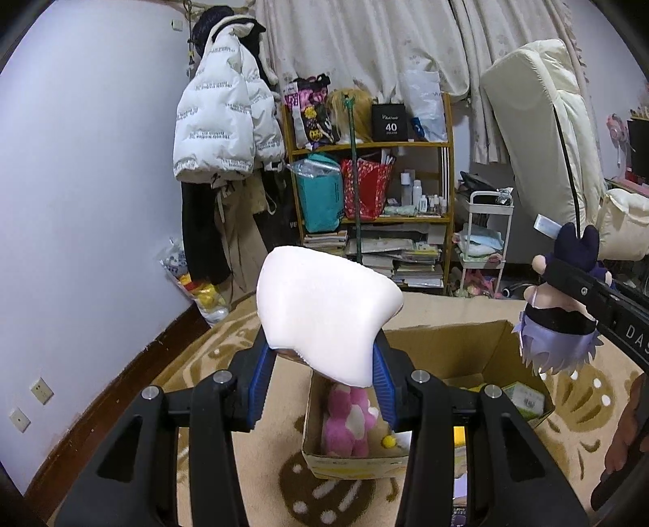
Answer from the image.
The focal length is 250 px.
Say the depth of the spot at column 138, row 193.
Answer:
34.0 inches.
Estimate the camera's range to the spot at column 133, row 368.
Answer:
32.7 inches.
Out of the spot at column 512, row 287 and the spot at column 410, row 409, which is closer in?
Answer:
The spot at column 410, row 409.
Is the spot at column 395, row 273 in excess of 23 inches from the lens?
Answer:
Yes.
Checking: how far is the spot at column 415, row 235 from my camera right now?
Answer:
43.9 inches.
Is the spot at column 456, row 167 less than 70 inches away from where the picture was taken?
Answer:
Yes.
What distance is there between the spot at column 456, row 167 and the spot at column 415, row 235?
Answer:
17.5 inches.
